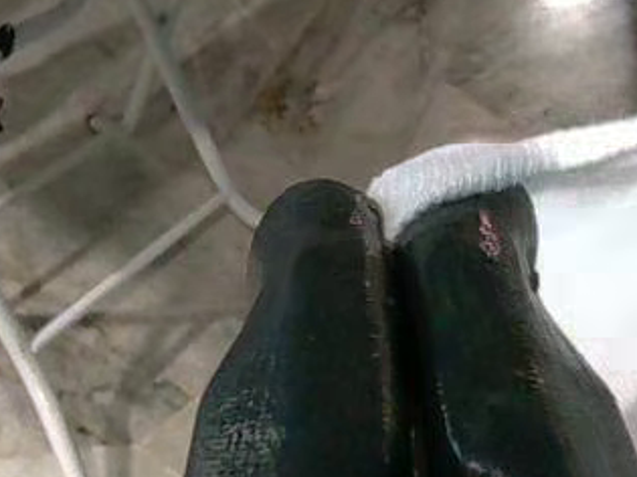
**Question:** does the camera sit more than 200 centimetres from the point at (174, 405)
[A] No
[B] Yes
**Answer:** [A] No

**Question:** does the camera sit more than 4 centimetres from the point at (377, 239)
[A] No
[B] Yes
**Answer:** [B] Yes

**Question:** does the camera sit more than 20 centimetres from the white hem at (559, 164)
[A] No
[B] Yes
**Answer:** [A] No

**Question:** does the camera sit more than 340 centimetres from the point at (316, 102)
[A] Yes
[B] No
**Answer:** [B] No

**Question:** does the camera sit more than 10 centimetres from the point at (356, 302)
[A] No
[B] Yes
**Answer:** [A] No

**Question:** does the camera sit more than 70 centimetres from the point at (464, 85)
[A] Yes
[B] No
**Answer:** [A] Yes

